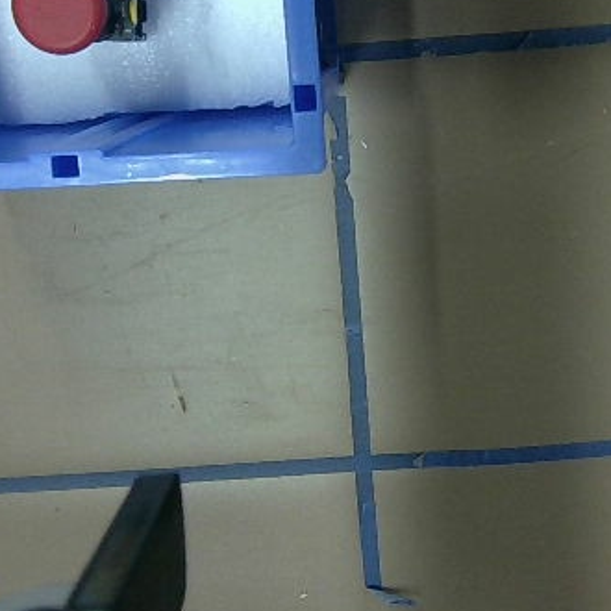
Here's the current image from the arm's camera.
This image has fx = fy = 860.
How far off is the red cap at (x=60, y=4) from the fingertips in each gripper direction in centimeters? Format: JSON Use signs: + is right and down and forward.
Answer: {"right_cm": -14.1, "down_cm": -10.8, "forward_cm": 20.3}
